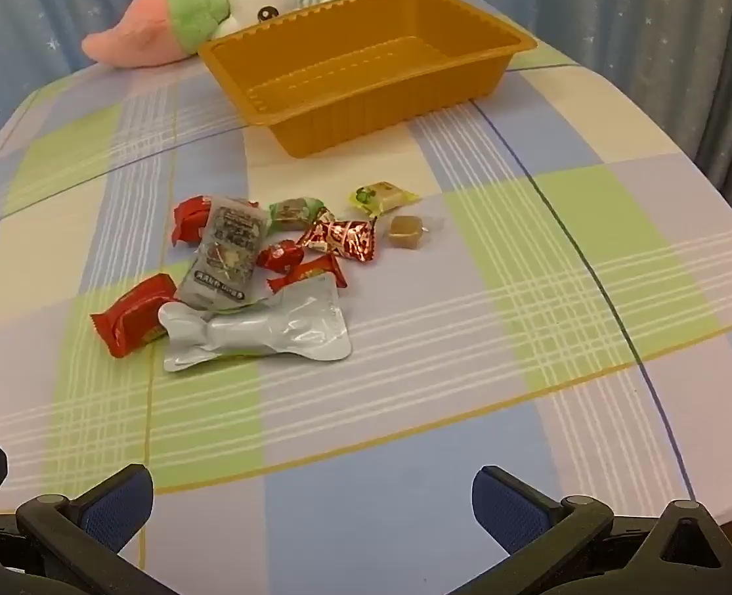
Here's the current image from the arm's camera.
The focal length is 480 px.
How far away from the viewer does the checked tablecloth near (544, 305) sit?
29.0 cm.

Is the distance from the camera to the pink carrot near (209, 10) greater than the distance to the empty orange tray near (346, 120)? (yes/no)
Yes.

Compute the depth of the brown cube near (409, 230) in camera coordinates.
32.8 cm.

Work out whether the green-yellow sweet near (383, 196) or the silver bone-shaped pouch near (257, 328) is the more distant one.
The green-yellow sweet.

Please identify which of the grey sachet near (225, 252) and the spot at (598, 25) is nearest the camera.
The grey sachet near (225, 252).

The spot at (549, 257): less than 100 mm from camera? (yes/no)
No.

